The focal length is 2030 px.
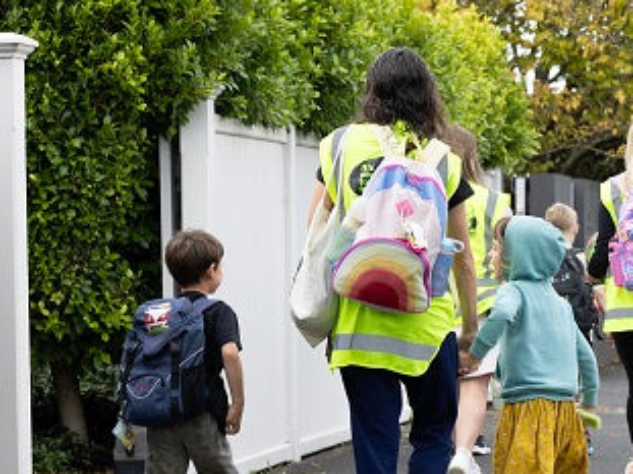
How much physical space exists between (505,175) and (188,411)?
13.6 metres

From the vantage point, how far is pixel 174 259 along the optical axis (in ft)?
25.1

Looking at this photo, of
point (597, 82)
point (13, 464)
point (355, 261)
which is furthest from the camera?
point (597, 82)

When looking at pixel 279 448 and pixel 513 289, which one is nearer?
pixel 513 289

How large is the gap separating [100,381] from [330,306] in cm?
393

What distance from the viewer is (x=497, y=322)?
7.36m

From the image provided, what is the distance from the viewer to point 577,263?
13.4m

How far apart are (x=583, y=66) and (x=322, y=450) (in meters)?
12.7

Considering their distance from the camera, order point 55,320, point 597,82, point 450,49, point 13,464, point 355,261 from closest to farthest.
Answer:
point 355,261
point 13,464
point 55,320
point 450,49
point 597,82

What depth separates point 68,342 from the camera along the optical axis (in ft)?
35.2

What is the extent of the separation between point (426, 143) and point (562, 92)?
59.8ft

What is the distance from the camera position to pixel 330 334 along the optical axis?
23.6 feet

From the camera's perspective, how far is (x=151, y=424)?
301 inches

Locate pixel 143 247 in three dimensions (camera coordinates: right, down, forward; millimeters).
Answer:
(-904, 54, 10781)

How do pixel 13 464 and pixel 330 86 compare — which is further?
pixel 330 86

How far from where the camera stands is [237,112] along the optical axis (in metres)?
11.4

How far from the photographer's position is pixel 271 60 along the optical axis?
37.9 feet

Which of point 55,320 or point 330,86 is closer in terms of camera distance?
point 55,320

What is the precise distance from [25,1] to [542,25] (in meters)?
15.3

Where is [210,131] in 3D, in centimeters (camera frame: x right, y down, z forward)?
(-55, -55, 1073)

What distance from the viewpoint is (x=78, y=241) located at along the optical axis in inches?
410

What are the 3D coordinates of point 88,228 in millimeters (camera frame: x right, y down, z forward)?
(-1147, -41, 10410)

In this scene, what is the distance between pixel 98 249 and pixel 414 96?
142 inches
